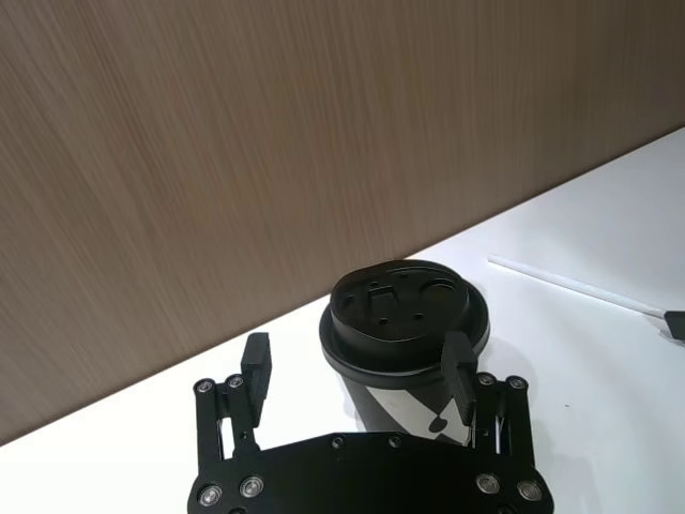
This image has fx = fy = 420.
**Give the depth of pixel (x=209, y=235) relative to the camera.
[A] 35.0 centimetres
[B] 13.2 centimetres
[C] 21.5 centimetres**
A

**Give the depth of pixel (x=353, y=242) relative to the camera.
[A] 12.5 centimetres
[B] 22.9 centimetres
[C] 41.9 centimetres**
C

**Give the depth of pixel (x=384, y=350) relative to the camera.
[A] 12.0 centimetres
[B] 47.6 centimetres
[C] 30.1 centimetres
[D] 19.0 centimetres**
D

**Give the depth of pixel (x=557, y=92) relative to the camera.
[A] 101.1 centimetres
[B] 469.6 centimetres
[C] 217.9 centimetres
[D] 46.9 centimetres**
D

